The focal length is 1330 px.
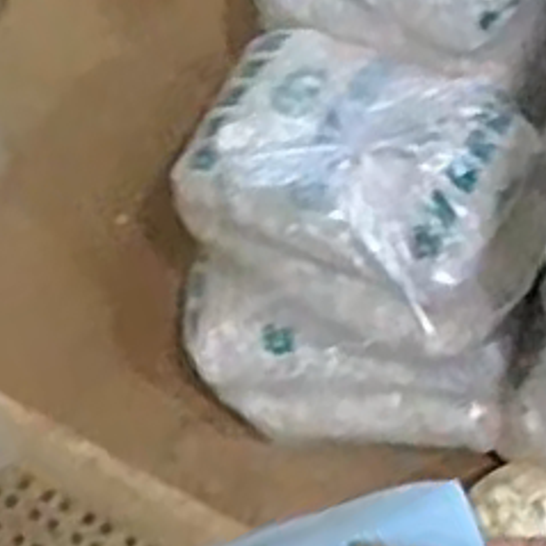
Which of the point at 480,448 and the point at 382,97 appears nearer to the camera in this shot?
the point at 382,97

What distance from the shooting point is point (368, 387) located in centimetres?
115.1

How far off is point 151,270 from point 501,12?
0.412 metres

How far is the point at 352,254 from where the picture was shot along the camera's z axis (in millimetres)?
1066

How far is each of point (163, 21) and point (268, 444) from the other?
1.643ft

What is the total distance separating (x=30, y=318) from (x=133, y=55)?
1.013 feet

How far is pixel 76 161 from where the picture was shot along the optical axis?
1.479m

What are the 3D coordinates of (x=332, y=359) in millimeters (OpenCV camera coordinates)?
(51, 75, 1146)

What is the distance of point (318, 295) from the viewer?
1.113 meters

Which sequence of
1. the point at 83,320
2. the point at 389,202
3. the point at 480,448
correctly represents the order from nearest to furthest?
the point at 389,202, the point at 480,448, the point at 83,320

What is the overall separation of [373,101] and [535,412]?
296mm

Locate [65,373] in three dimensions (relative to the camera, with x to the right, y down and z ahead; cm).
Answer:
(-21.9, 10.6, 142.9)

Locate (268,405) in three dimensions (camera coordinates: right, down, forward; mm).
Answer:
(-4, 119, 1205)

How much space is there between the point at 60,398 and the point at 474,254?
0.543 m

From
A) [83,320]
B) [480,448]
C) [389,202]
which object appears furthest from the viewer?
[83,320]

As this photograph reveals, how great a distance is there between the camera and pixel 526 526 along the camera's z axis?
1117 mm

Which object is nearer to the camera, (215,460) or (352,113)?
(352,113)

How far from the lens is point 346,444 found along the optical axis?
3.990ft

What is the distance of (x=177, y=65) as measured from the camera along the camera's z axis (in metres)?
1.468

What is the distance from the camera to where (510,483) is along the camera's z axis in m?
1.138

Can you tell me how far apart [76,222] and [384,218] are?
51.7cm

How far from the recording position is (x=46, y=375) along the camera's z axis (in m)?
1.432

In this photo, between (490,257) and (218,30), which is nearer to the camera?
(490,257)
